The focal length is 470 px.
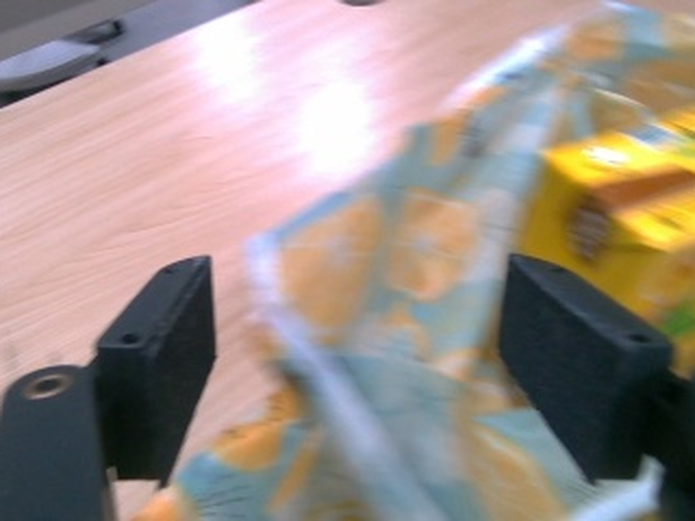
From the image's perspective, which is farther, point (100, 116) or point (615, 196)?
point (100, 116)

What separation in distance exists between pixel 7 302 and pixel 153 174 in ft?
0.396

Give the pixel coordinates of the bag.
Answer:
(370,326)

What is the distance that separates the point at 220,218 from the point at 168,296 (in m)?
0.210

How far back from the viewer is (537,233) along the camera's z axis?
14.0 cm

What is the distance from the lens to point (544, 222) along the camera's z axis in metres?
0.141

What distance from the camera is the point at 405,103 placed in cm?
34.5

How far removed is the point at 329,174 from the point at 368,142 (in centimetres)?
4.0

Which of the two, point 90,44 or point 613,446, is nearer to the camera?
point 613,446

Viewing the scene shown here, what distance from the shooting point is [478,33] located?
1.323ft

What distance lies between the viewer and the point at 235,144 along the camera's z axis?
33.0 cm

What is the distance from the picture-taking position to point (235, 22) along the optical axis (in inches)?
18.24

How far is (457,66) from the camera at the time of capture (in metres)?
0.372

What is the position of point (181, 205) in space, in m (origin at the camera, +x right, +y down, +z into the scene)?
(-0.106, -0.035, 0.292)

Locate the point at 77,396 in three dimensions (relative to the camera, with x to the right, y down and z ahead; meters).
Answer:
(-0.035, 0.018, 0.059)

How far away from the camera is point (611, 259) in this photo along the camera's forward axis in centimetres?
12.4

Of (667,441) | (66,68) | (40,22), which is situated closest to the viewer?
(667,441)

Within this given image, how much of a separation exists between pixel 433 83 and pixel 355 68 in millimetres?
67
